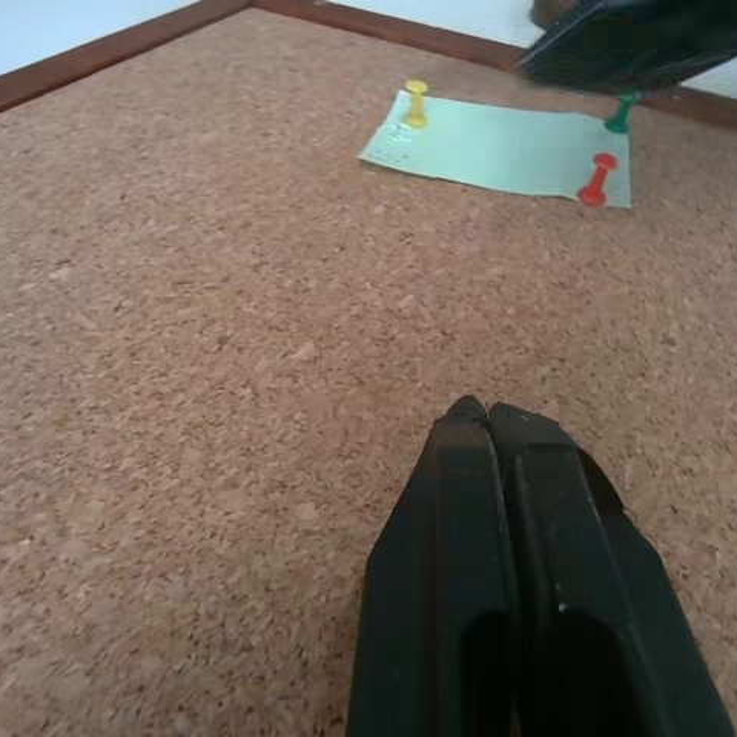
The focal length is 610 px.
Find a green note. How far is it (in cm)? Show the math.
Location: (522, 152)
Edges: (377, 130), (628, 164)
Span in pixels = sqrt((628 - 377)**2 + (164 - 130)**2) = 253 px
True span ~ 7.5 cm
Depth = focal length * true span / span in pixels = 610 * 7.5 / 253 = 18.1 cm
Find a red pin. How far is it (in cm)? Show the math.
Location: (591, 195)
Edges: (588, 203), (611, 155)
Span in pixels = sqrt((611 - 588)**2 + (203 - 155)**2) = 53 px
True span ~ 1.3 cm
Depth = focal length * true span / span in pixels = 610 * 1.3 / 53 = 15.0 cm
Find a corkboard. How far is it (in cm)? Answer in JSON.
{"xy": [215, 321], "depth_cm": 12.5}
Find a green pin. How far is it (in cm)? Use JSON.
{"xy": [618, 122], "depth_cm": 19.0}
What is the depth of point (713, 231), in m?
0.16
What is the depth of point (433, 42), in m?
0.23
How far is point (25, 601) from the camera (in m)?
0.09
